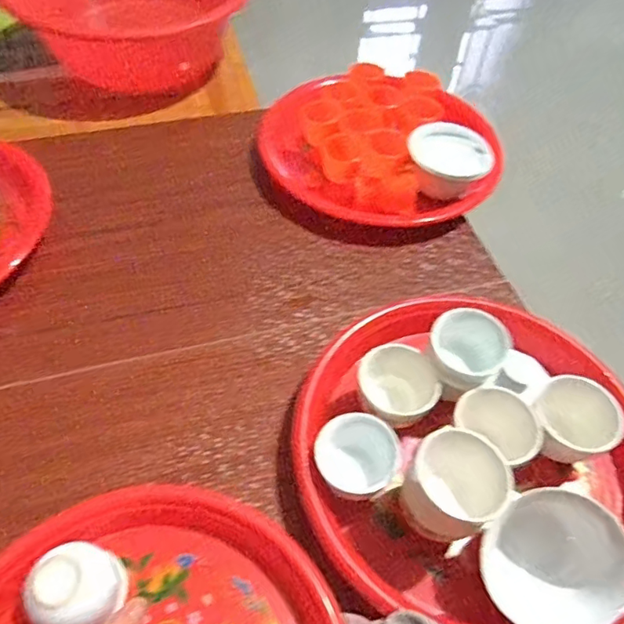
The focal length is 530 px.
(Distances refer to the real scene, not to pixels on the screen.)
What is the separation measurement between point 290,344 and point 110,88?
1.629 feet

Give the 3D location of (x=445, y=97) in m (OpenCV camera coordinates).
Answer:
(0.145, -0.232, 0.578)

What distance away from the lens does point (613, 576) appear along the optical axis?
12.78 inches

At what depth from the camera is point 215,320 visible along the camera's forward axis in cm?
47.4

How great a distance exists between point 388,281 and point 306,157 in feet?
0.52

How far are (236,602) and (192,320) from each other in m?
0.24

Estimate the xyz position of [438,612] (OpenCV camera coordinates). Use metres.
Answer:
(0.079, 0.188, 0.331)

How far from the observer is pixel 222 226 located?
0.53 m

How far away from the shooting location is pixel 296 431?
37.4 cm

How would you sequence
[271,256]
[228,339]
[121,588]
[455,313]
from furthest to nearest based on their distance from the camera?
[271,256]
[228,339]
[455,313]
[121,588]

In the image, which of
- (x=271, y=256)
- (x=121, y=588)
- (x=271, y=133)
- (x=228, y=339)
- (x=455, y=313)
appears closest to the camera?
(x=121, y=588)

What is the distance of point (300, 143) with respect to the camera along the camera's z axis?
54.6 centimetres

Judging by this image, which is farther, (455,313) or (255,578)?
(455,313)

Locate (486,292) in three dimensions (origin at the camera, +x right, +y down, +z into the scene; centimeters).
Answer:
(15.9, -1.7, 48.4)

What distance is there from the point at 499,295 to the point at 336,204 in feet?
0.58

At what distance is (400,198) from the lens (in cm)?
51.8

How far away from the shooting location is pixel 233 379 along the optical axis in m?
0.44

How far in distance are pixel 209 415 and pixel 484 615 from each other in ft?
0.77

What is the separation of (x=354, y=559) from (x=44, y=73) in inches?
28.28

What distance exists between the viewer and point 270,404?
42.2 centimetres

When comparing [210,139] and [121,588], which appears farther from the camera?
[210,139]

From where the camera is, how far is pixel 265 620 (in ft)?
1.07
